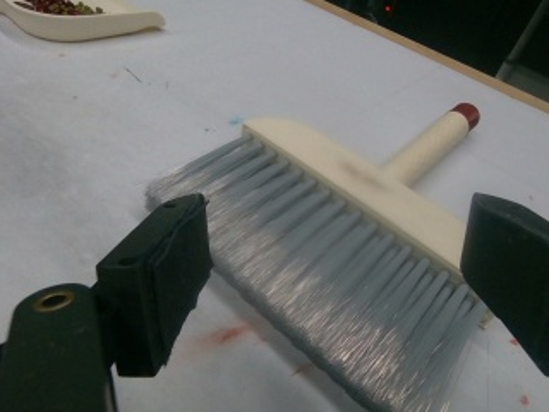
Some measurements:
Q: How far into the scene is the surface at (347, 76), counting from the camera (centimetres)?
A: 33.3
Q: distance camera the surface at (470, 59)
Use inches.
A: 60.0
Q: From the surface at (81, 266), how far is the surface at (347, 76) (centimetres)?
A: 26.7
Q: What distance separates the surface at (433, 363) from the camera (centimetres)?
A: 13.4
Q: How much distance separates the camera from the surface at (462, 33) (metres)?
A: 1.524
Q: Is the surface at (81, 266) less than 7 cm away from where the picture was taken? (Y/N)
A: N
